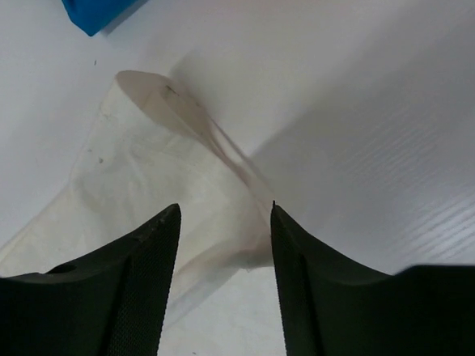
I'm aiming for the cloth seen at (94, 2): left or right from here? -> left
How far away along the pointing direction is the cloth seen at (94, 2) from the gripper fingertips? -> 11.3 centimeters
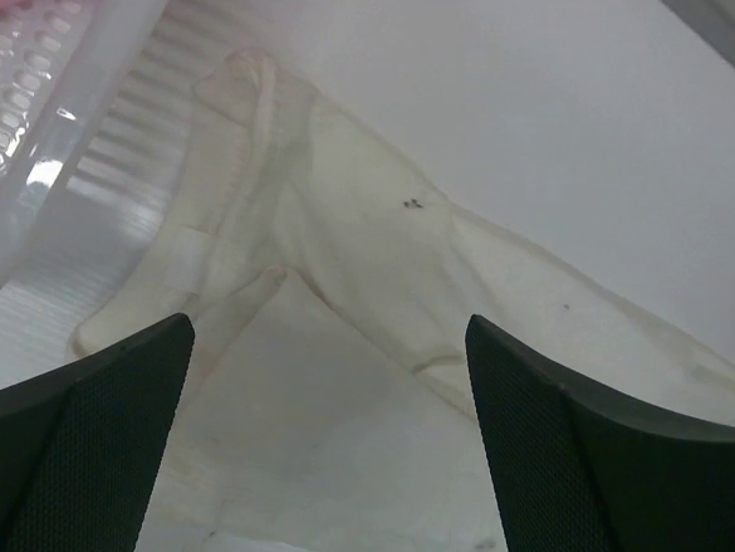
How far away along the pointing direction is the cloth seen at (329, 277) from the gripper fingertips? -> 8.3 centimeters
